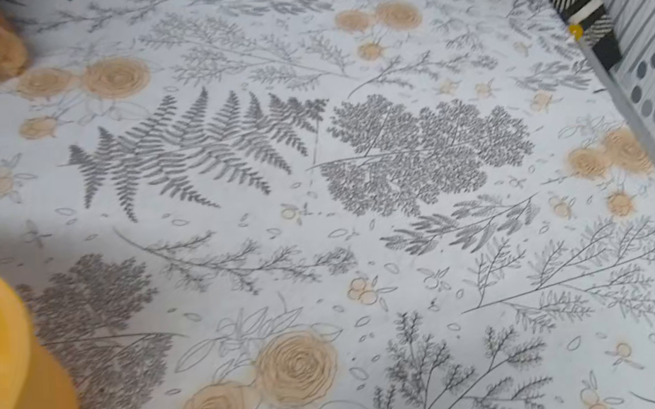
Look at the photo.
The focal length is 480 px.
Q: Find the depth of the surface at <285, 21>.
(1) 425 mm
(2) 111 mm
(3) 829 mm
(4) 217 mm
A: (1) 425 mm
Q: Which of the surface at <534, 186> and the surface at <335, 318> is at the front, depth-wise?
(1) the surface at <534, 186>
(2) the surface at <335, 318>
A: (2) the surface at <335, 318>
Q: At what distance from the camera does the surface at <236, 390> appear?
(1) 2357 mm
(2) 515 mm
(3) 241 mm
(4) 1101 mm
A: (3) 241 mm
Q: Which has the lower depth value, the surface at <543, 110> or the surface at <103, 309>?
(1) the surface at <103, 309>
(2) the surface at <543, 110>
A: (1) the surface at <103, 309>
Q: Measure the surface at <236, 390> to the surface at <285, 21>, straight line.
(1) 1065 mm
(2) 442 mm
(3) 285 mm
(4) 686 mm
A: (3) 285 mm
